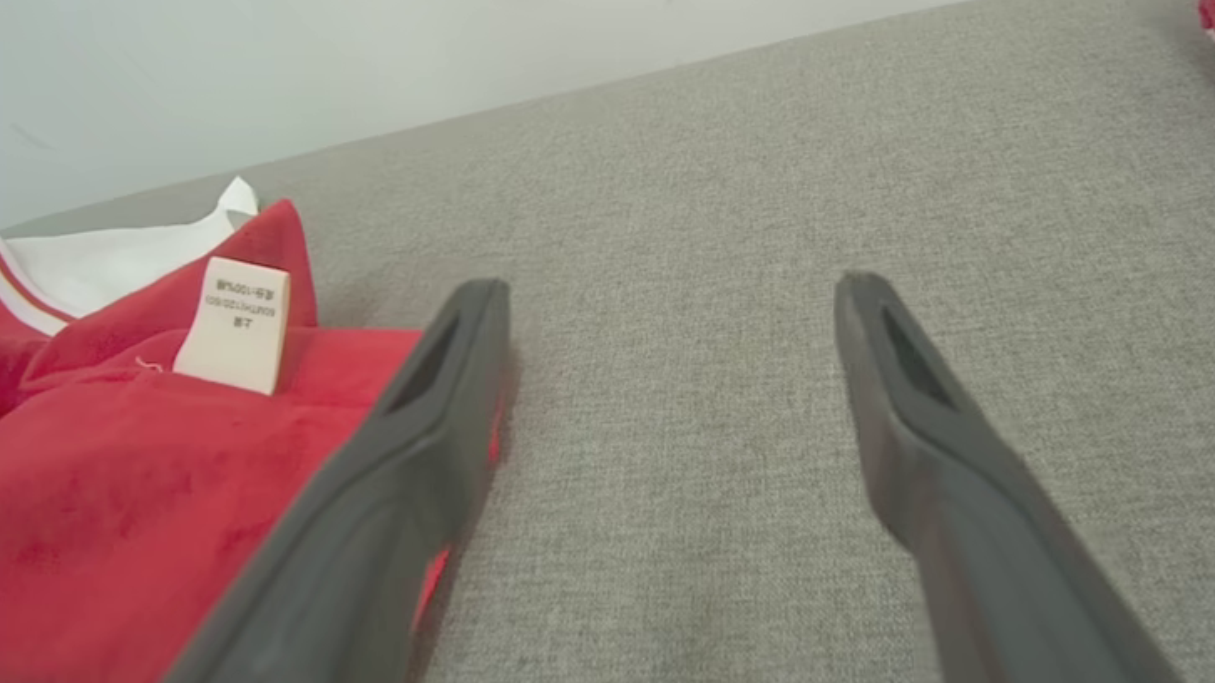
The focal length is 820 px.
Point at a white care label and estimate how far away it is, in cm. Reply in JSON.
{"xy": [235, 338], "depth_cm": 21.2}
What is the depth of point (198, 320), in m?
0.213
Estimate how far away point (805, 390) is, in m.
0.211
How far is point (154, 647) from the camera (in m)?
0.169
